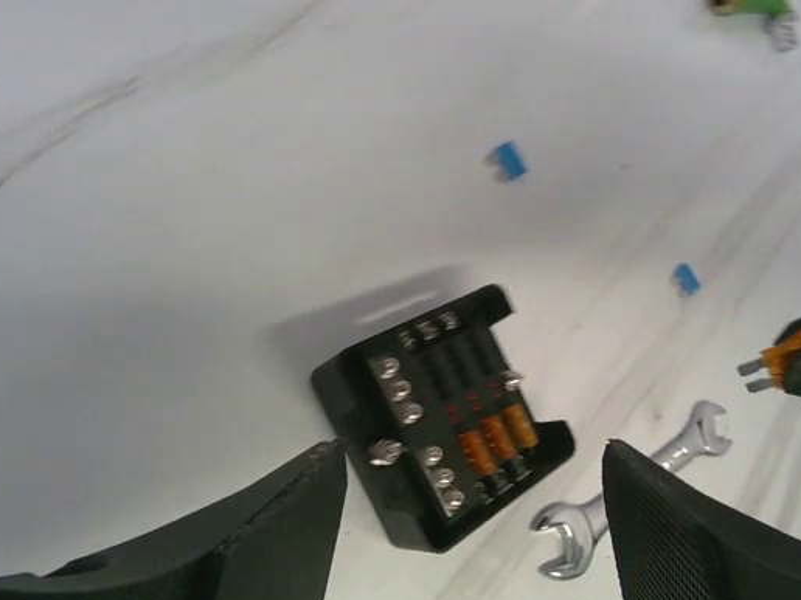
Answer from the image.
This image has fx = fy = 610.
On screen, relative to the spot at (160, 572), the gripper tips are higher.
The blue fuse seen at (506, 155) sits 22.2 centimeters from the gripper's fingertips.
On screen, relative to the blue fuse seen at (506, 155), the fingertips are lower.
